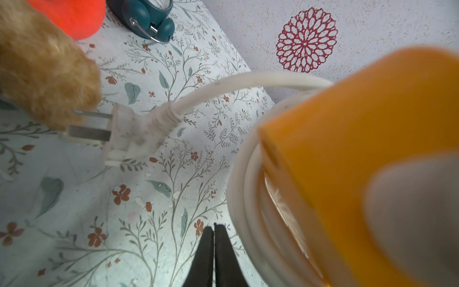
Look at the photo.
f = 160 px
In the camera on the hand, the brown plush toy at pixel (44, 74) is how much up or down from the gripper center line in cm? Don't use digits. Answer: eight centimetres up
Is the brown plush toy at pixel (44, 74) further left than the gripper is? Return a boolean. Answer: true
how far is the brown plush toy at pixel (44, 74) in front of gripper along the direction its pointing
Answer in cm. Don't use digits. Answer: five centimetres
